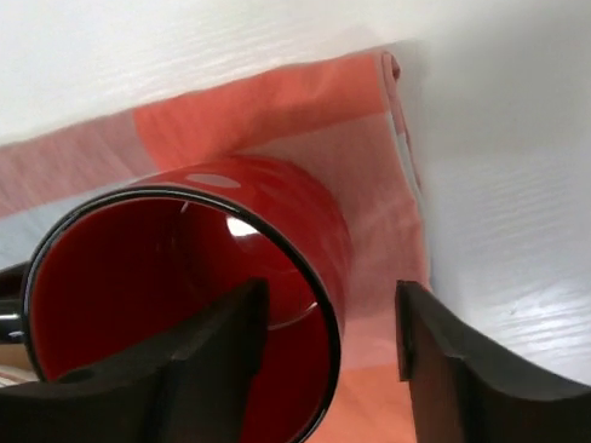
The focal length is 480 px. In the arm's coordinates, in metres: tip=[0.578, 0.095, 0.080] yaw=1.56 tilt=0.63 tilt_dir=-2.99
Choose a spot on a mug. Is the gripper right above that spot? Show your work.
Mug: at (132, 263)
Spot straight below the gripper: (340, 268)
Error right in the image: about -0.070 m
Error up in the image: about 0.005 m
Image right, in the arm's axes = (cos(yaw), sin(yaw)) = (cos(1.56), sin(1.56)) = (0.011, 1.000)
Image up, in the arm's axes = (-sin(yaw), cos(yaw)) = (-1.000, 0.011)
Move = error right * image right + error up * image up = -0.070 * (0.011, 1.000) + 0.005 * (-1.000, 0.011) = (-0.006, -0.070) m
New position = tip + move = (0.578, 0.095) + (-0.006, -0.070) = (0.572, 0.025) m
Distance to move = sqrt((-0.006)^2 + (-0.070)^2) = 0.070 m
Lined up (within 0.02 m)? 0.070 >= 0.02, so no
